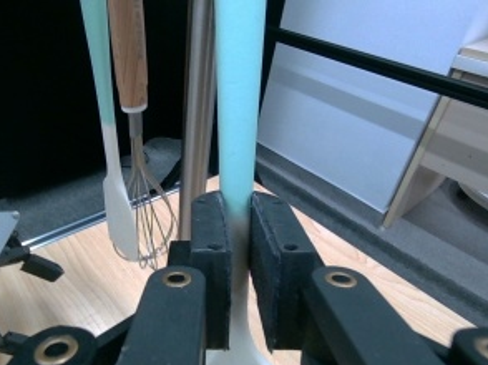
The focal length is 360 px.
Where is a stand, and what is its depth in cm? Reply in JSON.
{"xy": [200, 100], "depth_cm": 20.9}
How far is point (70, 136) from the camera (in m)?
1.462
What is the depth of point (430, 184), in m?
1.647
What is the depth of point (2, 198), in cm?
140.0
